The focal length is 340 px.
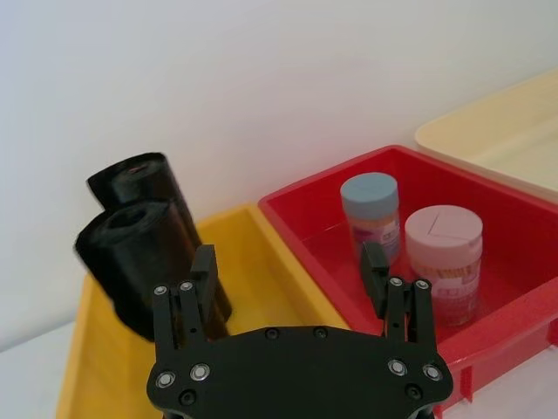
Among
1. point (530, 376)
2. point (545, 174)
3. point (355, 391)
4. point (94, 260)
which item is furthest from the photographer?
point (545, 174)

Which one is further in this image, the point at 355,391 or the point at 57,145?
the point at 57,145

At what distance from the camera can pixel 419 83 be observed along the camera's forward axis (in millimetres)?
440

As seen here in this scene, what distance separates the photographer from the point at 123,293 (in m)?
0.180

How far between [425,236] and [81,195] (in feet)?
1.108

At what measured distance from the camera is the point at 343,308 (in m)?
0.228

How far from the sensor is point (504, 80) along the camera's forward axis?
0.491 m

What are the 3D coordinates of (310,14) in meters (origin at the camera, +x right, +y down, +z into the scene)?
(0.034, -0.203, 0.352)

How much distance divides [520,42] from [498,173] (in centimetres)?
29.9

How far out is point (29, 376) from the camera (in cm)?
34.9

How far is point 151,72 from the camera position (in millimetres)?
324

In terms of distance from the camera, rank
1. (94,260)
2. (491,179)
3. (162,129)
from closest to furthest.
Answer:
1. (94,260)
2. (491,179)
3. (162,129)

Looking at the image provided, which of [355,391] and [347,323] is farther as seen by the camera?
[347,323]

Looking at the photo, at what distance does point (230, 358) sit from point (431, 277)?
0.536 ft

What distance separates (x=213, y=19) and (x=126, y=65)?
0.091m

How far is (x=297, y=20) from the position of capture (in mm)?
349

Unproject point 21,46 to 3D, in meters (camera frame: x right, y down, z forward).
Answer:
(-0.216, -0.138, 0.286)

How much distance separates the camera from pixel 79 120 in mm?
326

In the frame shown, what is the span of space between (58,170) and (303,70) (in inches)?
10.81

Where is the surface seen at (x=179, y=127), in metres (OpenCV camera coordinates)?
(-0.103, -0.087, 0.355)

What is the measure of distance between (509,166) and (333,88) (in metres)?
0.247

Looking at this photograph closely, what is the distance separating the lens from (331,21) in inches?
14.28

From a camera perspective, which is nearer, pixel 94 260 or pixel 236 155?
pixel 94 260
